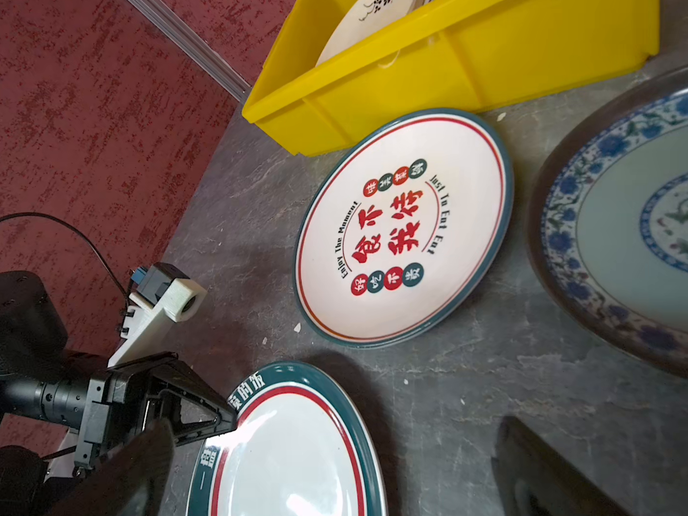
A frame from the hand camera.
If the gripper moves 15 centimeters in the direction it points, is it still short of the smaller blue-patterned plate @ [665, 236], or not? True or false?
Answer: False
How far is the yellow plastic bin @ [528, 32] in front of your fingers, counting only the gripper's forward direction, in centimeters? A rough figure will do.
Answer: I'd say 17 centimeters.
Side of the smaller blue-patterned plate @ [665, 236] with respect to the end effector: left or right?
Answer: Right for the smaller blue-patterned plate @ [665, 236].
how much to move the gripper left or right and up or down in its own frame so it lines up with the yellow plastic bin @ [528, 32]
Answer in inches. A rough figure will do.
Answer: It's 5 inches to the right and 4 inches up in the gripper's frame.
